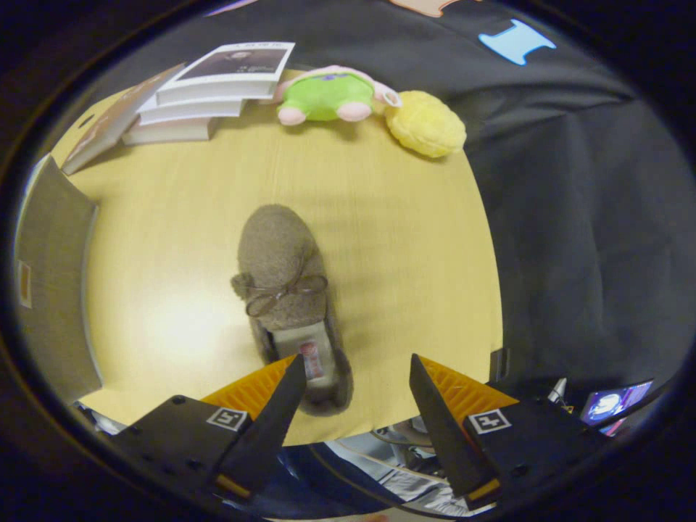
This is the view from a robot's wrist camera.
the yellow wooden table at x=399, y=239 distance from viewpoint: 344 mm
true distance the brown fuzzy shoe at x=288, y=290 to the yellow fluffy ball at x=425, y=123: 380 mm
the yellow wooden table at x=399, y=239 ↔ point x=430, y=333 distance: 169 mm
